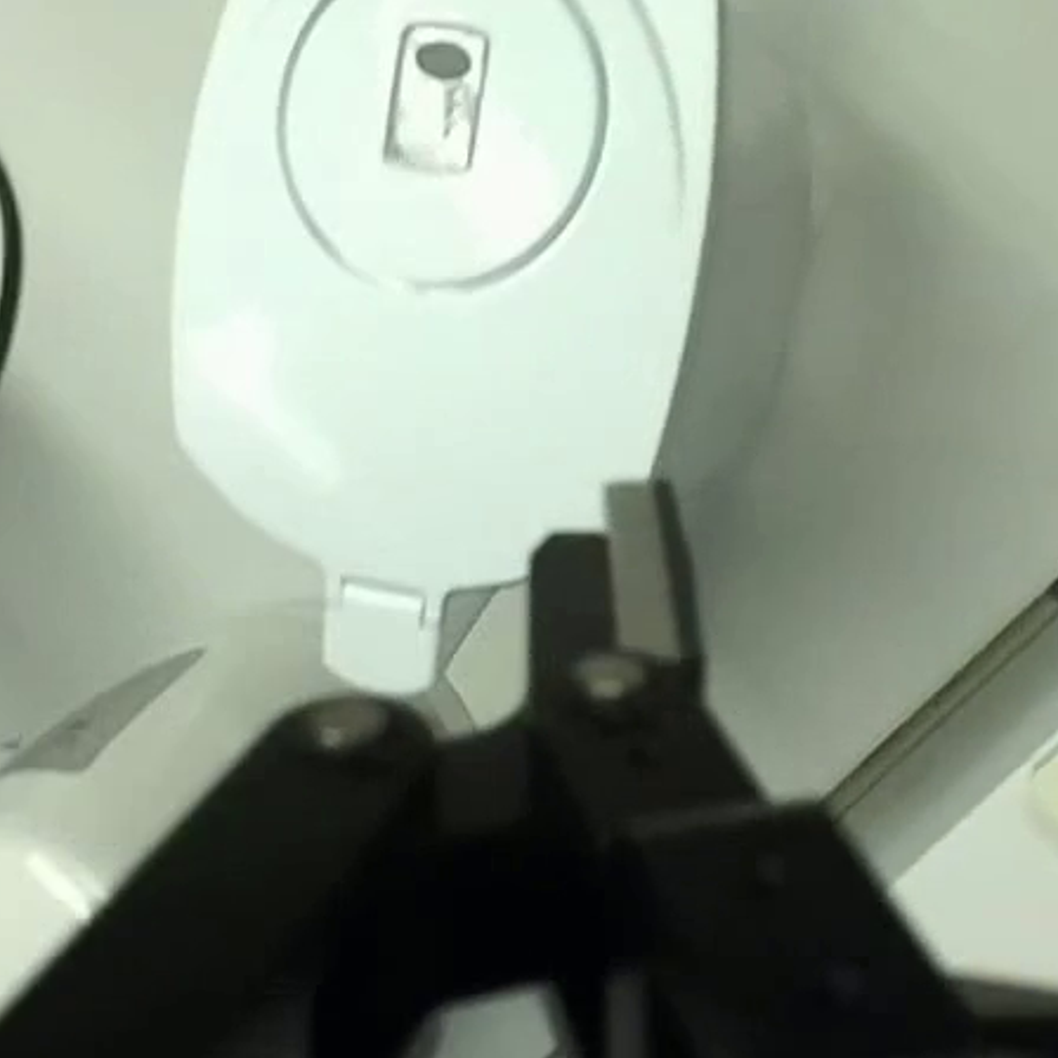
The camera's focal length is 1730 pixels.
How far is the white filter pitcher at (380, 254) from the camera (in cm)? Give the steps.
Actual size: about 18.1 cm
Endpoints: (174, 405), (723, 7)
Apparent size = sqrt((723 - 174)^2 + (405 - 7)^2) = 678 px
Depth = focal length * actual size / apparent size = 1730 * 18.1 / 678 = 46.2 cm
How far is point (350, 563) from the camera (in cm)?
47.4
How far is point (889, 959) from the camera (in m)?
0.091
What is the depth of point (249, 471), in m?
0.474
